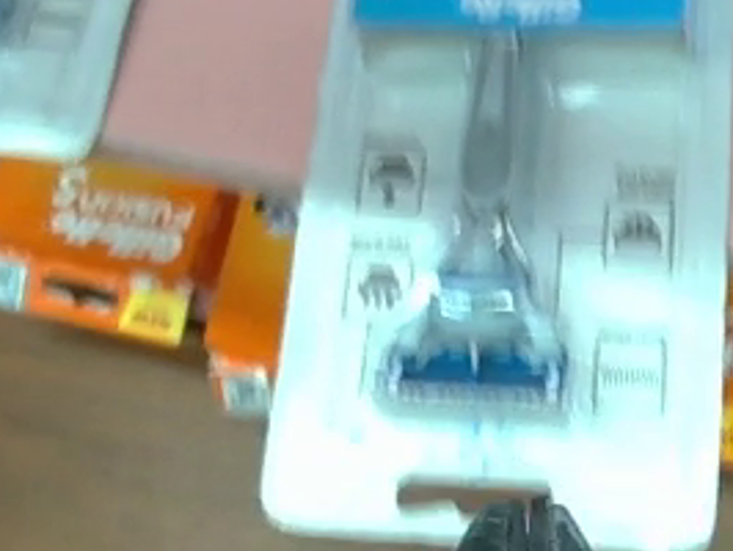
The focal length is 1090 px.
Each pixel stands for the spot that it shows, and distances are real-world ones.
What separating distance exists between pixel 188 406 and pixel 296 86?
22.4 centimetres

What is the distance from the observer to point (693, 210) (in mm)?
253

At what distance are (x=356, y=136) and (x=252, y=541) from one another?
0.229 metres

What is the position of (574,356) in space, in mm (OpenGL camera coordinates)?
(48, -19, -246)

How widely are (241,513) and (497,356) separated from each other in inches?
9.56

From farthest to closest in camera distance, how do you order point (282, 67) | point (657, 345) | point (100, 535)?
1. point (100, 535)
2. point (282, 67)
3. point (657, 345)

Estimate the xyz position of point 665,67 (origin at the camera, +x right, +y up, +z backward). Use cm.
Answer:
(7.4, 5.2, -26.8)

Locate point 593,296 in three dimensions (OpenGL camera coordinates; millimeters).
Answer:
(53, -5, -251)

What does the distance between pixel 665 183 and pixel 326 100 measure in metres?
0.090

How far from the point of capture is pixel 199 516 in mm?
464

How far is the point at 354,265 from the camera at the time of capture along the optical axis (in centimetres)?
26.9

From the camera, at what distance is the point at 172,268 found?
0.451 metres

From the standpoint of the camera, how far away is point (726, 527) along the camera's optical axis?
0.408 meters

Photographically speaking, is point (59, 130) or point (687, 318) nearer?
point (687, 318)

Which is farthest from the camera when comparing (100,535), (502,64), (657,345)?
(100,535)

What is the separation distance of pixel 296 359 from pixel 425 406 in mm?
34

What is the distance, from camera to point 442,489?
246 millimetres

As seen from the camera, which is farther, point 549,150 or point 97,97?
point 97,97

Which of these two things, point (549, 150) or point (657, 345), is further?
point (549, 150)

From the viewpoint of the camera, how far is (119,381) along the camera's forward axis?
49.6 cm

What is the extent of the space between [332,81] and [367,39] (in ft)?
0.051

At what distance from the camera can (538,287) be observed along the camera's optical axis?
25.5 cm

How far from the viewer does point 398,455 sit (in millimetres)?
248
